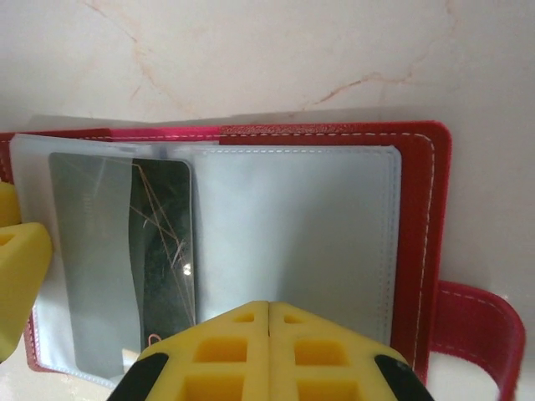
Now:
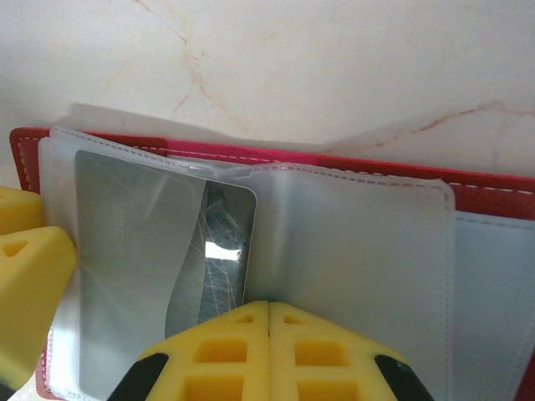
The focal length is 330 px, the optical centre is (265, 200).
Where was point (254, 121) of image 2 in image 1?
[193, 103]
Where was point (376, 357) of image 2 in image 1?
on the gripper
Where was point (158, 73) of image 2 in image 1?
[115, 68]
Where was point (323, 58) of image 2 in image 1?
[241, 47]
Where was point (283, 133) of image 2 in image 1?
[217, 112]
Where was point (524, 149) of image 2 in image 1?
[401, 111]
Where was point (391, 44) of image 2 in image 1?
[292, 32]
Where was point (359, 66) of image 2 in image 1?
[270, 51]
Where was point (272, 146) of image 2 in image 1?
[209, 124]
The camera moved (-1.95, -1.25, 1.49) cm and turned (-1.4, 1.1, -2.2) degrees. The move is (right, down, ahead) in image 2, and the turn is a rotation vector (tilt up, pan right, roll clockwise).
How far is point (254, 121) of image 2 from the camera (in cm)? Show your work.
Same point in image 1: (193, 103)
Lens distortion: small
Corrected for the turn = (193, 103) rotated by (1.4, -1.1, 2.2) degrees = (190, 91)
Shift in x = 190 - 254 = -64 px
Pixels from centre = 190 - 265 = -75 px
Depth = (focal length * move right - pixels from centre * move ahead) / shift = (330 * (-1.95) - (-75) * 1.49) / (-64) = (-643.5 - (-111.75)) / (-64) = -531.75 / (-64) = 8.3 cm
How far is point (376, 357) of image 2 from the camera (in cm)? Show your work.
Same point in image 1: it moves with the camera, so can't triangulate
Depth by eye ≈ 6.3 cm
